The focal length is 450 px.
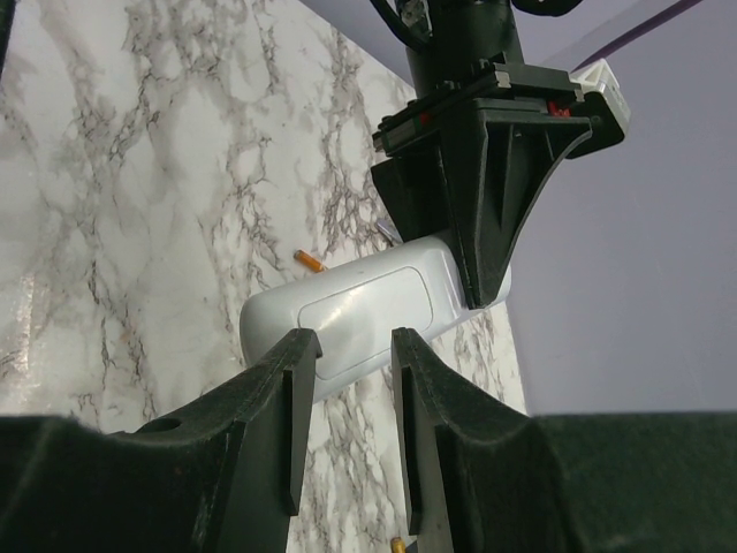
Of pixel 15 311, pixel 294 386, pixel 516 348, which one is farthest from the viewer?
pixel 516 348

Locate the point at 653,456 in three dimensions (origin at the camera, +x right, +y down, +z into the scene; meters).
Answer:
(0.020, 0.013, 0.032)

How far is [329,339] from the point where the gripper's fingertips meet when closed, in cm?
1.5

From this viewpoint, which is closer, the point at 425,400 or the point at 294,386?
the point at 425,400

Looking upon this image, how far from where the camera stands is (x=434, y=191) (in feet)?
0.76

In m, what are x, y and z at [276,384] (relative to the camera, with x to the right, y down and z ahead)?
(-0.020, 0.022, 0.095)

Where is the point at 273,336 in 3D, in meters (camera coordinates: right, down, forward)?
(-0.033, 0.020, 0.153)

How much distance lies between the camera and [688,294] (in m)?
0.61

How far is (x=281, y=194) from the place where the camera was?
1.517ft

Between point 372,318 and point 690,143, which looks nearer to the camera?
point 372,318

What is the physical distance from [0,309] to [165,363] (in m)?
0.10

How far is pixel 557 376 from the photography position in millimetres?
720

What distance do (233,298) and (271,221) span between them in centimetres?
9.5

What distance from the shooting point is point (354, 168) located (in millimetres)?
570

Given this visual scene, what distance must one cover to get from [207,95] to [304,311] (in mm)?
355

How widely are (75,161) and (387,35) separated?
554 mm

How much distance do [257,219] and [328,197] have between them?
4.46 inches

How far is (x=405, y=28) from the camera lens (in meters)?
0.22

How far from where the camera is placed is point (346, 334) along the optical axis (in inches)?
6.51

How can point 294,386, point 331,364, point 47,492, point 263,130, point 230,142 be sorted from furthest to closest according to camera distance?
point 263,130 → point 230,142 → point 331,364 → point 294,386 → point 47,492

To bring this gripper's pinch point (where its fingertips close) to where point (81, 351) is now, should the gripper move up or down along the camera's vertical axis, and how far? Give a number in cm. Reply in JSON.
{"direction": "down", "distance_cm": 2.7}

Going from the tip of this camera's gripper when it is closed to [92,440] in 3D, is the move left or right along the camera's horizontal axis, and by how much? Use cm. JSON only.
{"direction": "left", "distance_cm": 1.7}

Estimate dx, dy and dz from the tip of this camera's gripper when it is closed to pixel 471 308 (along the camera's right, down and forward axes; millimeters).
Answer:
(50, -7, 51)

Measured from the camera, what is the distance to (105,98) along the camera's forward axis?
35.1cm

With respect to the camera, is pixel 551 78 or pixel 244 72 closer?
pixel 551 78

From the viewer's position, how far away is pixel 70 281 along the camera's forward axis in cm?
29.4

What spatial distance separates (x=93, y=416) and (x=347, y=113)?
0.46 meters
